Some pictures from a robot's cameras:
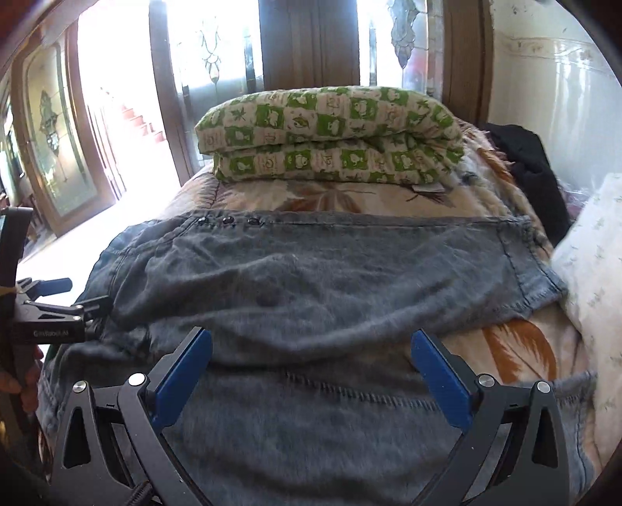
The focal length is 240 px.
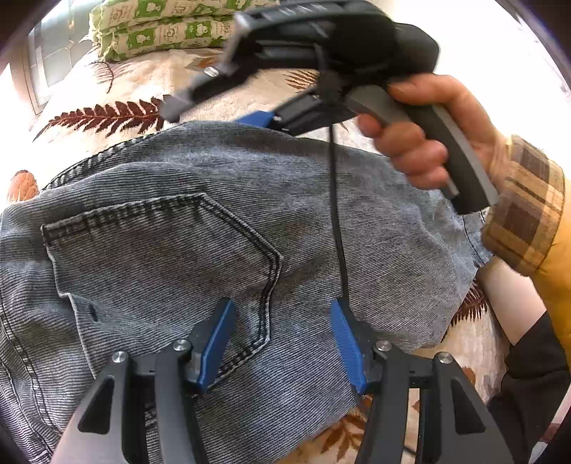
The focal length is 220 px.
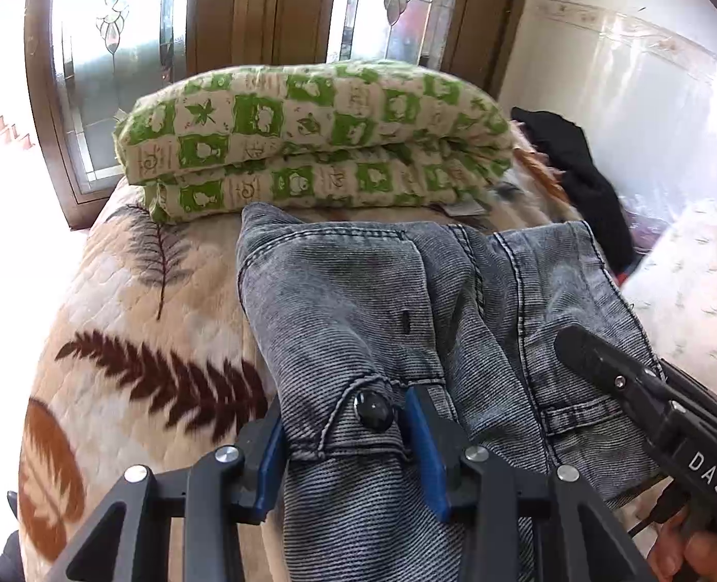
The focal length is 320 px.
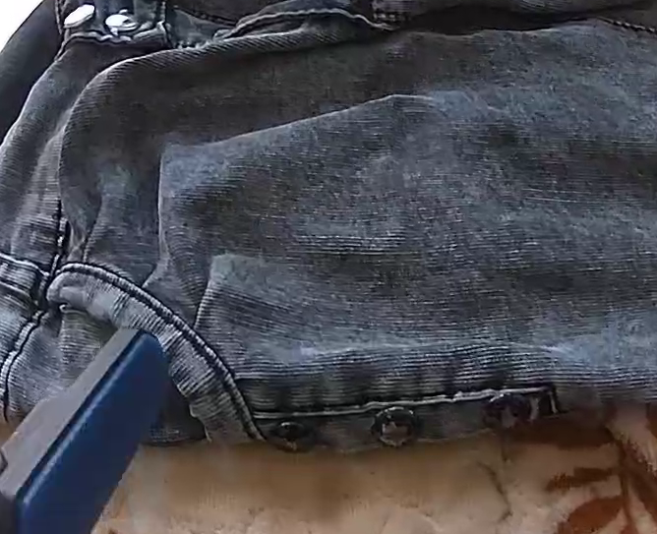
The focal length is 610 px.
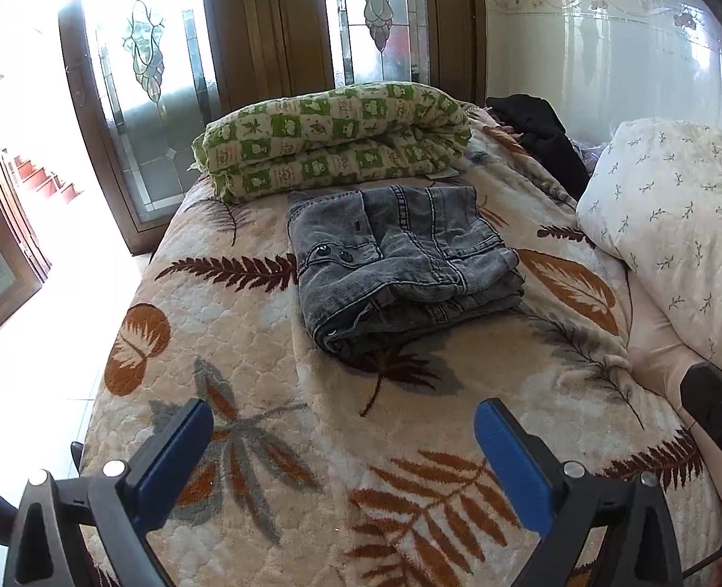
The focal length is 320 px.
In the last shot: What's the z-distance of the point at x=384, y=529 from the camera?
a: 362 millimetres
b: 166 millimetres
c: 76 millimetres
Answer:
b
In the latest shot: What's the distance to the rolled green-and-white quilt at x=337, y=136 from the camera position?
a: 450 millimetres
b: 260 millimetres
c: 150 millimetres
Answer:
a
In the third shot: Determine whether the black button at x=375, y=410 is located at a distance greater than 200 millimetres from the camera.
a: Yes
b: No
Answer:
b
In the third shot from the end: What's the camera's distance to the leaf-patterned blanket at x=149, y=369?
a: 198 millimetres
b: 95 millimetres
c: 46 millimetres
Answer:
a
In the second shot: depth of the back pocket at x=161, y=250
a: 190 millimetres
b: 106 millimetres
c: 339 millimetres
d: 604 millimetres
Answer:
b
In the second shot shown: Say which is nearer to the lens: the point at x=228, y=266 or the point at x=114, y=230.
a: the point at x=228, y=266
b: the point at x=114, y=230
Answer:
b
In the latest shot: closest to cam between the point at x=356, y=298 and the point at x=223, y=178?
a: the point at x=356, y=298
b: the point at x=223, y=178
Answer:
a
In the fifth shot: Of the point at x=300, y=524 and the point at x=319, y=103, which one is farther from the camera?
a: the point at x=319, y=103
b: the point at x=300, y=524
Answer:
a
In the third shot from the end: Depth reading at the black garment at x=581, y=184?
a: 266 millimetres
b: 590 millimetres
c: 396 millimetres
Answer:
c
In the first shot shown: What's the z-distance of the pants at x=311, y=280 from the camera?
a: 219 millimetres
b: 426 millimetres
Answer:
a
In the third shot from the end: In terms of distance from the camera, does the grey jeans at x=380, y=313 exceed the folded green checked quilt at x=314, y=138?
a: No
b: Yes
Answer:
a
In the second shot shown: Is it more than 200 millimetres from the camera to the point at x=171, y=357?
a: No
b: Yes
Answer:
a
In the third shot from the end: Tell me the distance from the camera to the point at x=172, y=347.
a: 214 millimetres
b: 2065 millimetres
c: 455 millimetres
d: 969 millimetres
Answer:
a
